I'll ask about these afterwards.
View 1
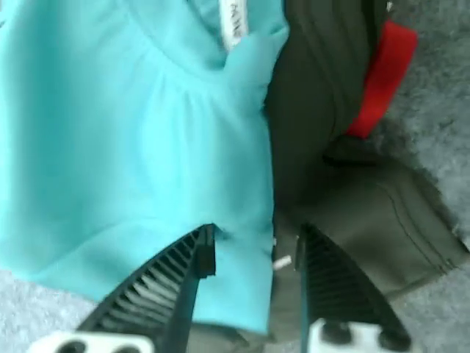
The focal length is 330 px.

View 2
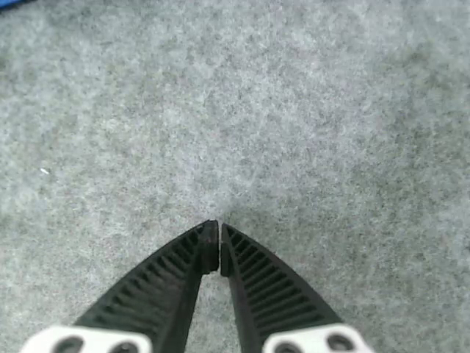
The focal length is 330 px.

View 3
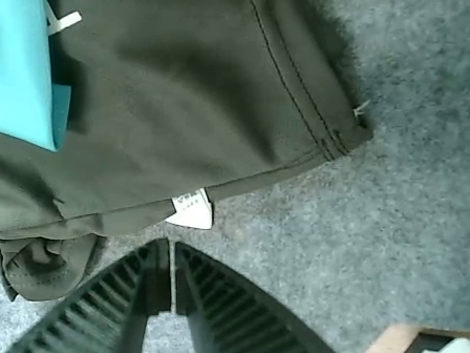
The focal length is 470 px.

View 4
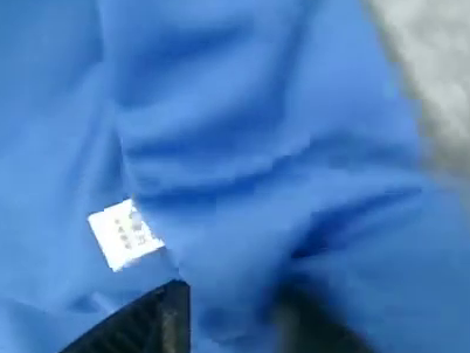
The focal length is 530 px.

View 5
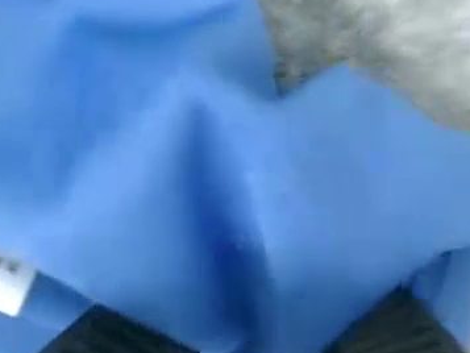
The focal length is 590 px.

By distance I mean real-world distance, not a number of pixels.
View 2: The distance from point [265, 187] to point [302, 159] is 2 cm.
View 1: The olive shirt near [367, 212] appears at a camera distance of 15 cm.
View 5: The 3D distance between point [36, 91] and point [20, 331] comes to 6 cm.
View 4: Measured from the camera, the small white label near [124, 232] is 14 cm away.
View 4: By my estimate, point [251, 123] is 13 cm from the camera.
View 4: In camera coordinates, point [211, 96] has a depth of 13 cm.
